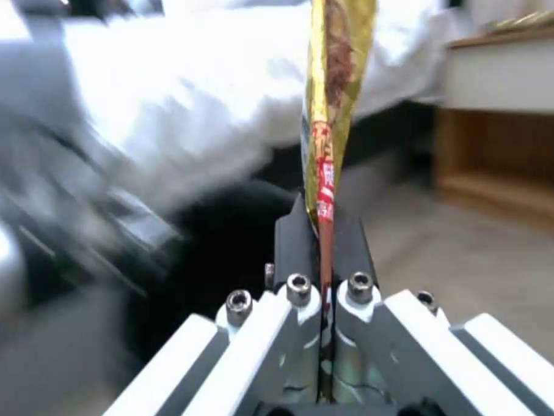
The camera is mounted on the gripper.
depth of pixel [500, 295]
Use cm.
70.1 centimeters
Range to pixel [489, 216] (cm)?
99.4 centimeters
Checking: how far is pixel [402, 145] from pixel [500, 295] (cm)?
46.7 centimeters
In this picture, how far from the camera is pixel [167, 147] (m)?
0.556 meters
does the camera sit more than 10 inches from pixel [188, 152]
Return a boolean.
true
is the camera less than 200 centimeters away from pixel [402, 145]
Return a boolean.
true
